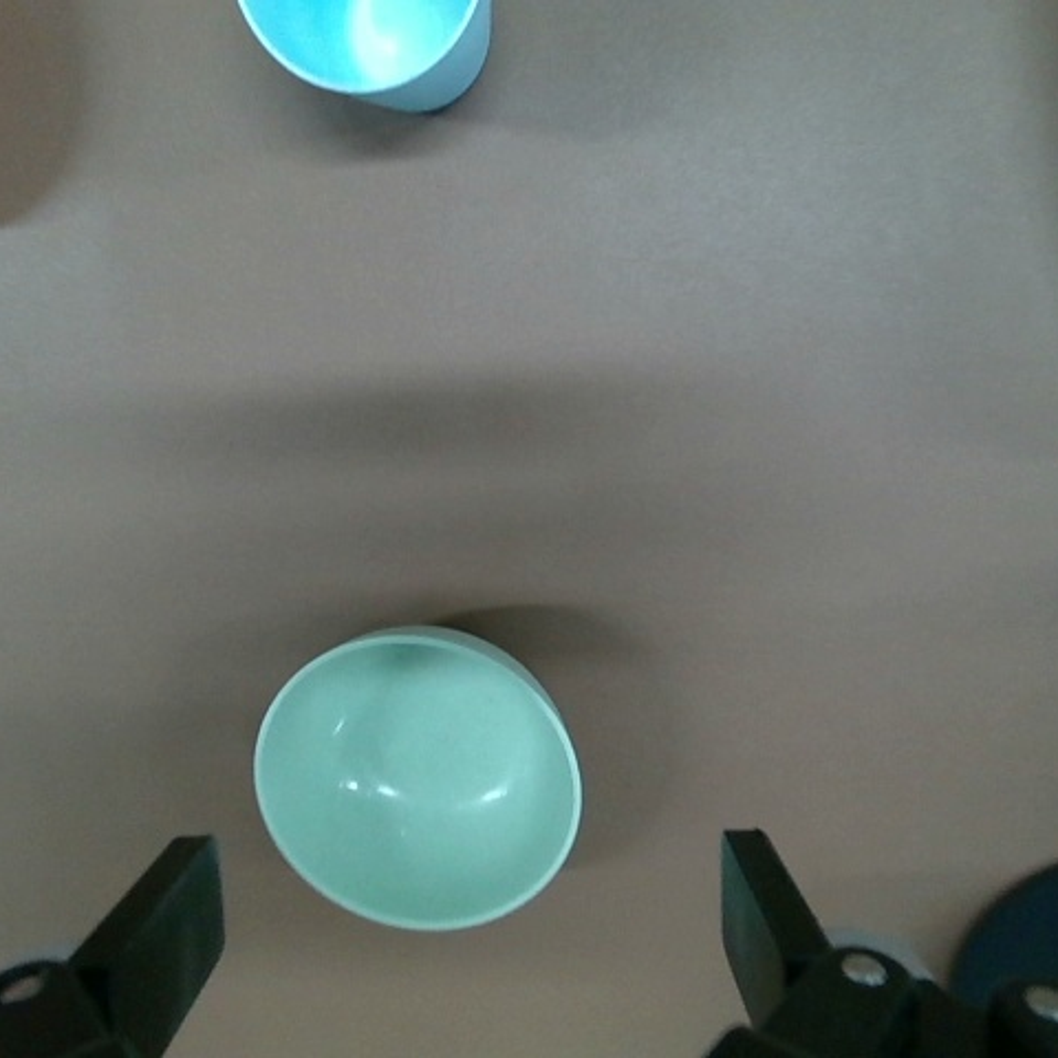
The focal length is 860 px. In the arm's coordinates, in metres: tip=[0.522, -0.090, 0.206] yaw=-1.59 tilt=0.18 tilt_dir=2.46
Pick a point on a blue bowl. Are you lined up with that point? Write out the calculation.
Blue bowl: pixel (395, 54)
Spot straight below the gripper: (553, 548)
Error right in the picture ≈ -0.058 m
Error up in the picture ≈ 0.192 m
Picture right, in the arm's axes = (cos(yaw), sin(yaw)) = (cos(-1.59), sin(-1.59)) = (-0.019, -1.000)
Picture up, in the arm's axes = (-sin(yaw), cos(yaw)) = (1.000, -0.019)
Move = error right × picture right + error up × picture up = -0.058 × (-0.019, -1.000) + 0.192 × (1.000, -0.019) = (0.193, 0.054) m
Target = tip + move = (0.522, -0.090) + (0.193, 0.054) = (0.715, -0.036) m
Length of the move = √(0.193² + 0.054²) = 0.200 m
Lined up (within 0.02 m)? 0.200 ≥ 0.02, so no
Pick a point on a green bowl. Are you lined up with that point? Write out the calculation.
Green bowl: pixel (419, 787)
Spot straight below the gripper: (553, 548)
Error right in the picture ≈ -0.062 m
Error up in the picture ≈ -0.114 m
Picture right, in the arm's axes = (cos(yaw), sin(yaw)) = (cos(-1.59), sin(-1.59)) = (-0.019, -1.000)
Picture up, in the arm's axes = (-sin(yaw), cos(yaw)) = (1.000, -0.019)
Move = error right × picture right + error up × picture up = -0.062 × (-0.019, -1.000) + (-0.114) × (1.000, -0.019) = (-0.113, 0.064) m
Target = tip + move = (0.522, -0.090) + (-0.113, 0.064) = (0.409, -0.026) m
Length of the move = √((-0.113)² + 0.064²) = 0.130 m
Lined up (within 0.02 m)? 0.130 ≥ 0.02, so no
